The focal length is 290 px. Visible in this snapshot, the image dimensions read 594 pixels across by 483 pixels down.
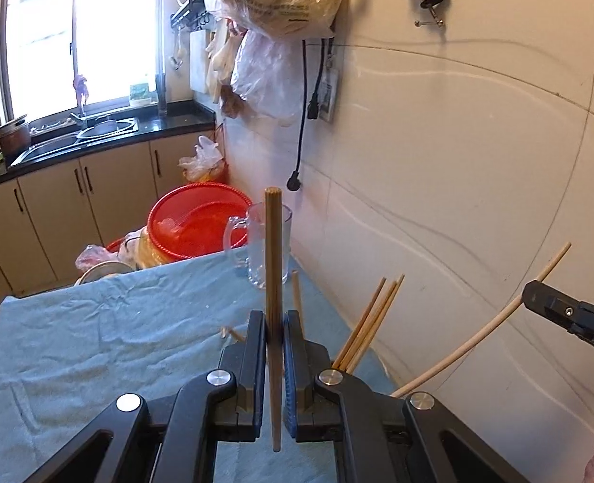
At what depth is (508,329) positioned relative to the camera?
333 mm

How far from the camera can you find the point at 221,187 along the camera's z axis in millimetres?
962

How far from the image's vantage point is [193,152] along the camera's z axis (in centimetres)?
137.9

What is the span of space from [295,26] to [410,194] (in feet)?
1.210

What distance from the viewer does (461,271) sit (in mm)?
403

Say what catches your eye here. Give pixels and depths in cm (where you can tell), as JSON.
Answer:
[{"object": "white wall", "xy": [468, 163], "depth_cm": 35.1}, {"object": "blue cloth", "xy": [86, 355], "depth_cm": 37.4}, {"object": "red basin", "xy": [192, 222], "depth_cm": 98.3}, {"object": "brown wooden chopstick", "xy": [272, 254], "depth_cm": 10.2}, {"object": "pale chopstick", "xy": [477, 341]}]

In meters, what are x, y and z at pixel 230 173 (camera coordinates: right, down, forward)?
(-0.304, -0.318, 1.308)

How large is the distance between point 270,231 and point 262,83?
2.092 ft

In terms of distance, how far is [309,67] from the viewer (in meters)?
0.577

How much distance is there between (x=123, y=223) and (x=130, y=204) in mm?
117

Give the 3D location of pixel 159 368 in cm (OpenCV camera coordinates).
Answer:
(-21.2, 19.9, 39.1)

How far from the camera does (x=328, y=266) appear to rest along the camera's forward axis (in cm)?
74.5

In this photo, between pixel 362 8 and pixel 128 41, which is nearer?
pixel 362 8

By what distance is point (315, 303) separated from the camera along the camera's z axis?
0.547 meters

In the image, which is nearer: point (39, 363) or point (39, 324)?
point (39, 363)

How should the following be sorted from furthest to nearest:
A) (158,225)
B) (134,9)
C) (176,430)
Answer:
(134,9) > (158,225) > (176,430)

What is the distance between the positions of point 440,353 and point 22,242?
6.072ft

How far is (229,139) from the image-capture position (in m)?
1.203
